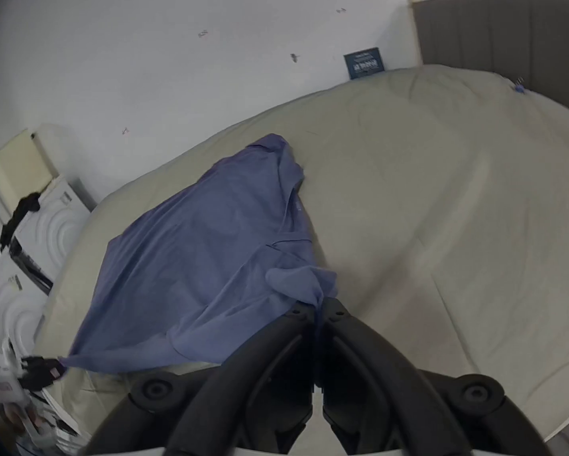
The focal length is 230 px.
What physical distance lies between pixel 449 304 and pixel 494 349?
67 mm

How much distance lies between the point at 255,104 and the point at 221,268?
912 mm

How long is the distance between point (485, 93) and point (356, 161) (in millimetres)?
409

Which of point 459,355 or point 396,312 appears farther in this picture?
point 396,312

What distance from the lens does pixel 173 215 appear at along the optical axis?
0.480 metres

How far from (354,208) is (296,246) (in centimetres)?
9.8

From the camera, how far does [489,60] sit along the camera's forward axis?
33.2 centimetres

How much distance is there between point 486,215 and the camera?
198mm

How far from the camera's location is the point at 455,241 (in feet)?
0.668

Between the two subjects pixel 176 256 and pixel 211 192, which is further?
pixel 211 192

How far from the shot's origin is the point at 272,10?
65.8 cm

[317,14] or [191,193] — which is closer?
[191,193]

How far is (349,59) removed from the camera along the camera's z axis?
80.7cm

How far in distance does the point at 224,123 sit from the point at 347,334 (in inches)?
44.73

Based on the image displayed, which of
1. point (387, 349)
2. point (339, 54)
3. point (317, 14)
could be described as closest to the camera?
point (387, 349)

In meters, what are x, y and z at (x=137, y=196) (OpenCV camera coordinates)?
(-0.628, -0.112, 0.841)

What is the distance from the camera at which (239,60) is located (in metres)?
0.816

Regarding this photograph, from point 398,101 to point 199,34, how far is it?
0.899 metres

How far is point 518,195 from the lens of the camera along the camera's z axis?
0.183m

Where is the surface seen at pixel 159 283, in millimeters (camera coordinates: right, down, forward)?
(-203, 92, 332)

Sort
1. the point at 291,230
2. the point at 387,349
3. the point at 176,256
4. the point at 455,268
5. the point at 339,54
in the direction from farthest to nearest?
1. the point at 339,54
2. the point at 176,256
3. the point at 291,230
4. the point at 455,268
5. the point at 387,349

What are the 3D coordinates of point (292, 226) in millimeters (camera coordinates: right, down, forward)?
(11, -2, 324)

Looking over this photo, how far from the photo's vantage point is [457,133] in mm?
302
